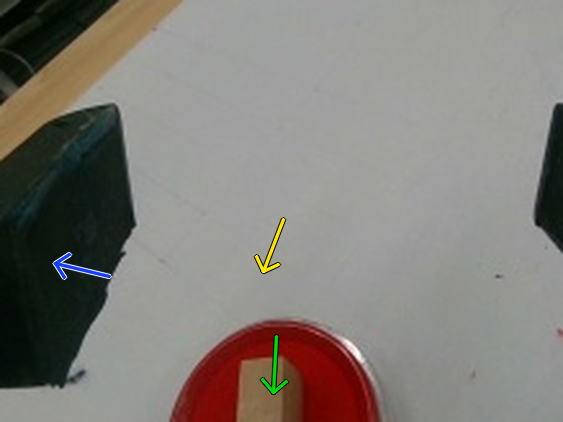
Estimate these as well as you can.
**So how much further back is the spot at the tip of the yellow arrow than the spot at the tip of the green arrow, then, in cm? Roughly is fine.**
7

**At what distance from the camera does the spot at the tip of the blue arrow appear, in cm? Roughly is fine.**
8

